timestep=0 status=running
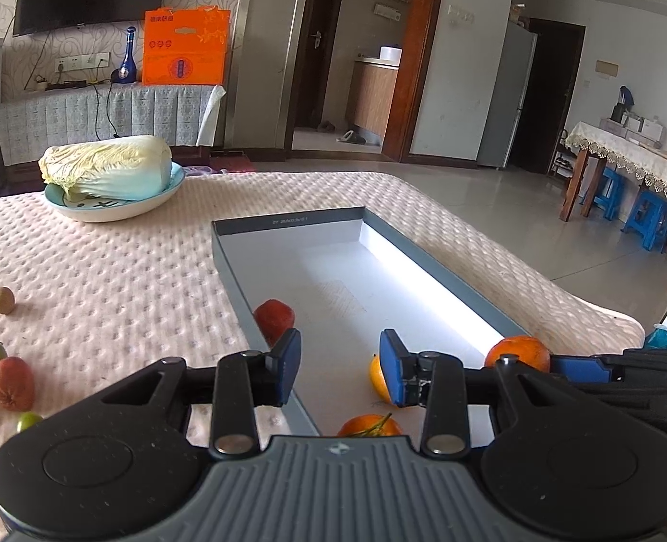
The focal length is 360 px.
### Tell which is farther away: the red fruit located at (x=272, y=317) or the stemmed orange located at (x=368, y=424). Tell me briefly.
The red fruit is further.

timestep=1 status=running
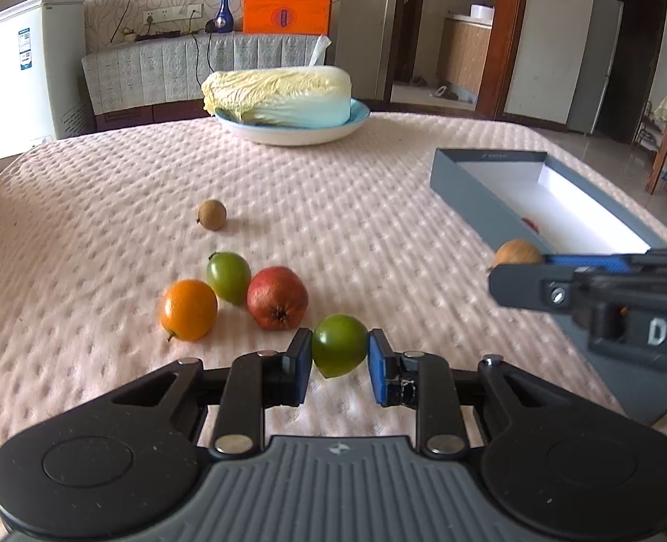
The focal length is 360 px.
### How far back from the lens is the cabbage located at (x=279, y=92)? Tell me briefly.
Looks like 39.1 cm.

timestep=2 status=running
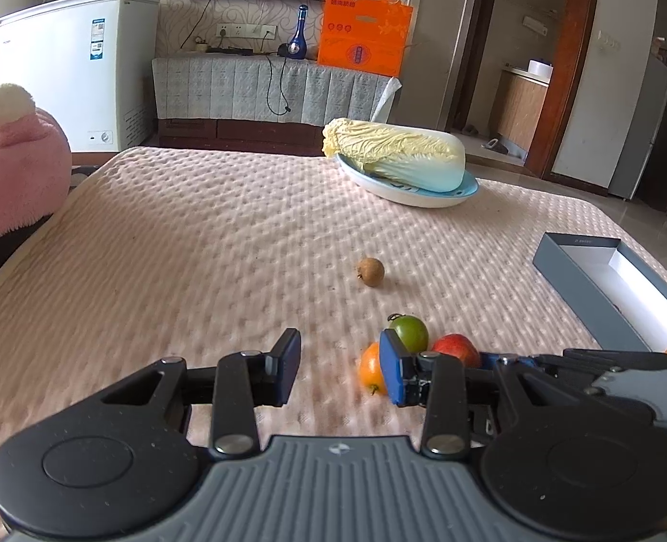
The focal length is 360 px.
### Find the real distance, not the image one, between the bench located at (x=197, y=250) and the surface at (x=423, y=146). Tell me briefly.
Close to 30.7 cm.

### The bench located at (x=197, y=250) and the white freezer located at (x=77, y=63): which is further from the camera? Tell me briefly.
The white freezer, it's more distant.

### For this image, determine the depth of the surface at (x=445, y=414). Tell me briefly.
7.2 cm from the camera.

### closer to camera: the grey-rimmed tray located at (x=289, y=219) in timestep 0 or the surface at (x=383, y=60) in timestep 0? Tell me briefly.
That's the grey-rimmed tray located at (x=289, y=219) in timestep 0.

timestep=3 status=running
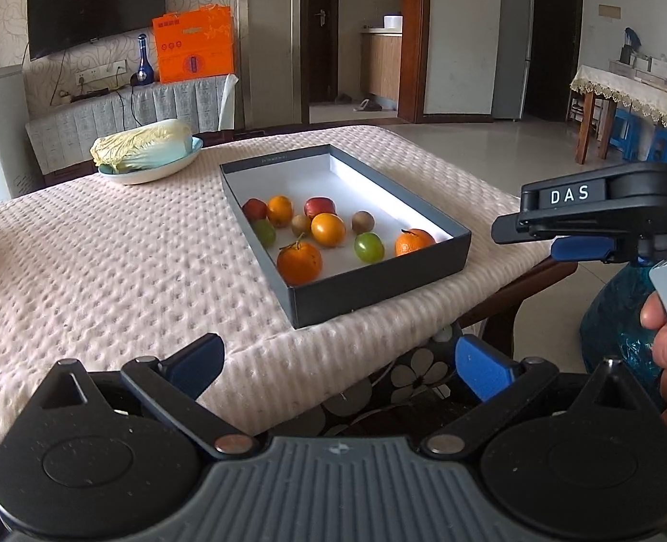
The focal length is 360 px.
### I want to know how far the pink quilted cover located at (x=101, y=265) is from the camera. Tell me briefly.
It's roughly 34.4 cm from the lens.

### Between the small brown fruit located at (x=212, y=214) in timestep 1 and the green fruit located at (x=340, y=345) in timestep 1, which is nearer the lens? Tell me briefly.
Looks like the green fruit.

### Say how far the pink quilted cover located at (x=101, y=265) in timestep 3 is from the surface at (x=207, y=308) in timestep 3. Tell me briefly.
Estimated: 16.3 cm.

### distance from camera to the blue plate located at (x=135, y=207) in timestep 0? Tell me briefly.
It's 36.2 cm away.

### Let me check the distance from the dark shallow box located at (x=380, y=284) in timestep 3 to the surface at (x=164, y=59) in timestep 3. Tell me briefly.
182.7 cm or so.

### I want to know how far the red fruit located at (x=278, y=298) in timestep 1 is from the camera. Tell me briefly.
18.5 cm, roughly.

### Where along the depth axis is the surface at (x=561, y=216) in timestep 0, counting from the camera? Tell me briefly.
Around 230.1 cm.

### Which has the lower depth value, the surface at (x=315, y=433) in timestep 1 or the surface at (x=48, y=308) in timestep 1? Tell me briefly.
The surface at (x=315, y=433) in timestep 1, I think.

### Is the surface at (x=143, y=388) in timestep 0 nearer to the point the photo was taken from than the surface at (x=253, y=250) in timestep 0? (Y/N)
Y

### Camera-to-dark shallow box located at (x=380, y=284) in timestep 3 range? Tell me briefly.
I'd say 28.0 cm.

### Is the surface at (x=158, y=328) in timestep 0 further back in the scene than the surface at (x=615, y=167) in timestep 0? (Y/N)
N

